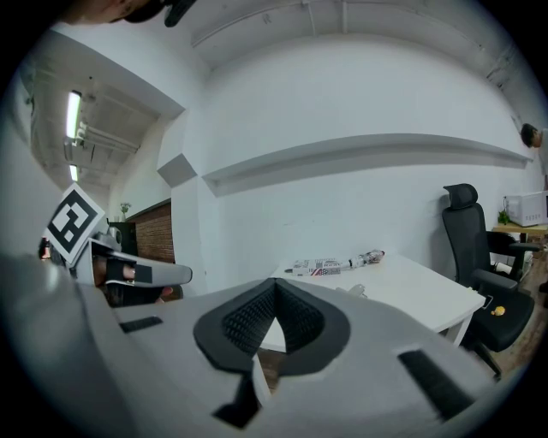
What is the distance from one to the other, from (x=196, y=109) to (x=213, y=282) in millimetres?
1516

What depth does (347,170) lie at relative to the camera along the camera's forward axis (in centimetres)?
74.9

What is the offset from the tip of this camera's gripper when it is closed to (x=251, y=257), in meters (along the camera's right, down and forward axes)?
(-0.166, 0.256, 0.826)

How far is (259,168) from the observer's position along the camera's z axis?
0.941 m

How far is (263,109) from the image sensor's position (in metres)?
0.773

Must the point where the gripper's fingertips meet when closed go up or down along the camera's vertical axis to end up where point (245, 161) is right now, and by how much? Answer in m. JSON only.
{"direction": "up", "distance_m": 0.417}

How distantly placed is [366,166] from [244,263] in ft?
3.623

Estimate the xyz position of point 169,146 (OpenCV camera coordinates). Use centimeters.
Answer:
(-90.4, -59.5, 84.6)

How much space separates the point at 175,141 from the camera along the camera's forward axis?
2.686 ft

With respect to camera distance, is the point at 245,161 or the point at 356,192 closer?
the point at 356,192

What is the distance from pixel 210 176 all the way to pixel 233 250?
2.032 feet

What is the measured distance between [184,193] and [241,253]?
0.688m

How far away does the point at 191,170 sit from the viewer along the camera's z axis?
2.873 feet

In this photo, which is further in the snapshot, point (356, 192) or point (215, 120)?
point (215, 120)

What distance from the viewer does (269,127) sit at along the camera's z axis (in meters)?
0.751

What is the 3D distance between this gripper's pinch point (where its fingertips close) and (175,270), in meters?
0.129

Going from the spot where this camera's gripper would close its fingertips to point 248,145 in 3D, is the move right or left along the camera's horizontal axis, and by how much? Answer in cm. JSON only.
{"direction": "left", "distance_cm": 16.5}

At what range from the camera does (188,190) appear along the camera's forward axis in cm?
92.2

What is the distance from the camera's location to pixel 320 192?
0.800 meters

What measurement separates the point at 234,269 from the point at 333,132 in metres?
1.189

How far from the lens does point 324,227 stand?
30.83 inches

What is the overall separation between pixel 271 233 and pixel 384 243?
751mm

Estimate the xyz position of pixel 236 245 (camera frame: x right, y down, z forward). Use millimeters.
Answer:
(-295, 236, 976)

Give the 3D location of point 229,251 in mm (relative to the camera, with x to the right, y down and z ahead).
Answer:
(-361, 293, 994)
